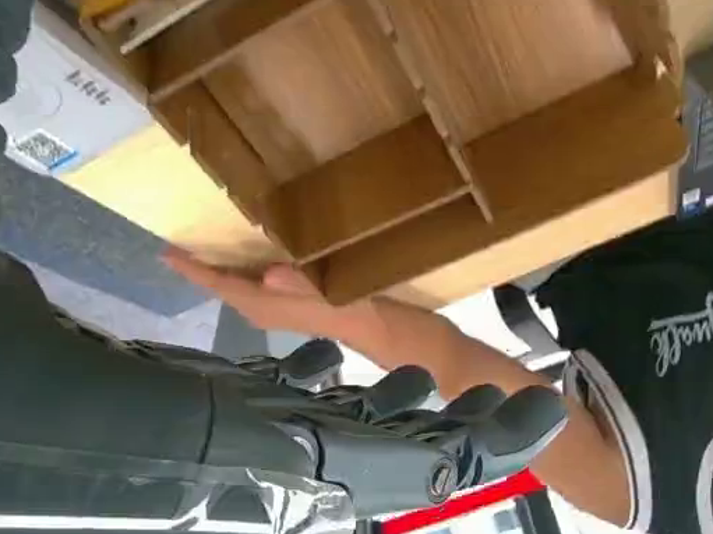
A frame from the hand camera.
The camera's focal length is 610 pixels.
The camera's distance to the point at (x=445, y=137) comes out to 26 centimeters.
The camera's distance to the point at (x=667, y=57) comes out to 25 centimeters.
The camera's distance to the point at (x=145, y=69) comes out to 25 centimeters.
